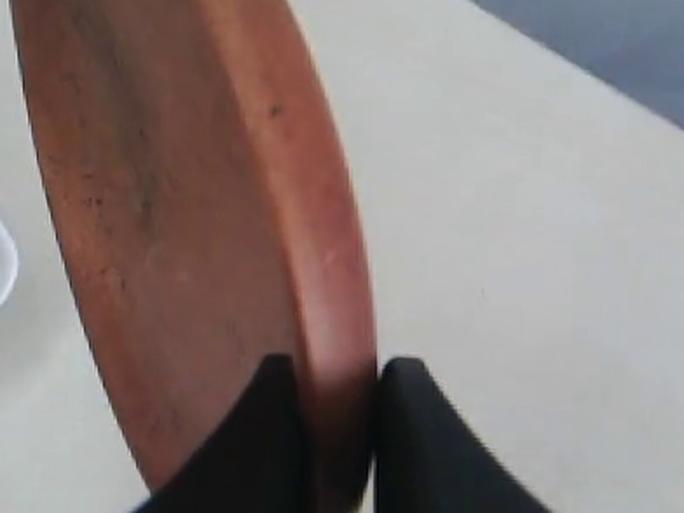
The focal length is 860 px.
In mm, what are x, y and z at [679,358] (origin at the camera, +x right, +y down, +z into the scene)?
(169, 51, 443)

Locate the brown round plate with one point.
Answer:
(171,170)

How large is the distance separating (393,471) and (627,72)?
766 mm

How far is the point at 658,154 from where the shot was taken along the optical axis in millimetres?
461

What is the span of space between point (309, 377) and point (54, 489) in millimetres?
271

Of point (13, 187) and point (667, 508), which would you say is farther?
point (667, 508)

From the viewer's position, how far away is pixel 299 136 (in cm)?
9.7

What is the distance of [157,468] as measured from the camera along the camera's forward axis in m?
0.197

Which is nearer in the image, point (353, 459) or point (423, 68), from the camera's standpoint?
point (353, 459)

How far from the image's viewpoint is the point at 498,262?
41.9cm

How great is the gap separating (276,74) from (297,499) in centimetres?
5.0

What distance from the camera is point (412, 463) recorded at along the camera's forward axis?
8.9cm

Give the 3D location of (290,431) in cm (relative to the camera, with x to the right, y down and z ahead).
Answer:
(-0.6, 1.9, 9.6)

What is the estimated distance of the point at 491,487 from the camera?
0.276 ft

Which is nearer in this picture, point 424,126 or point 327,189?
point 327,189

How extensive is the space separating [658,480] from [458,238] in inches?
5.93

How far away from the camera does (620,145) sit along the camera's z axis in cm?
45.4

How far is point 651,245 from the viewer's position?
45.0 cm
